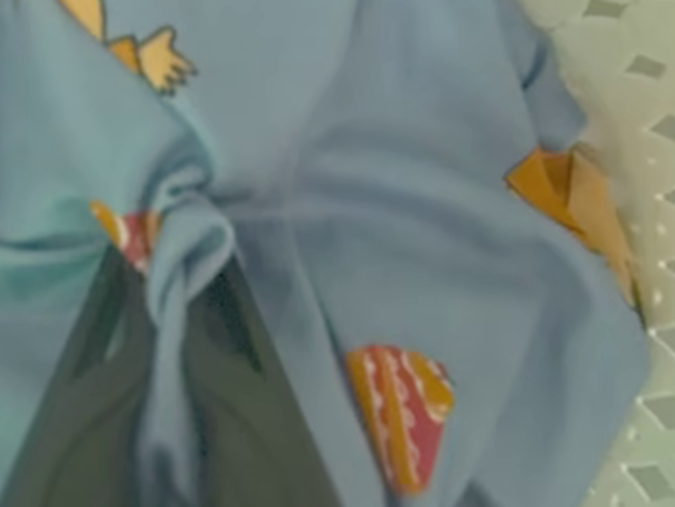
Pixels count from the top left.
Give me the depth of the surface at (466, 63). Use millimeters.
That's 119 mm.
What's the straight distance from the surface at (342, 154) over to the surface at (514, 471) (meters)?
0.060 m
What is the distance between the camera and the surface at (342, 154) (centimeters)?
11.3 cm or so.
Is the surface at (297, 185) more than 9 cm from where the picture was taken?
Yes.
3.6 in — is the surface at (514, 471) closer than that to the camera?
No.
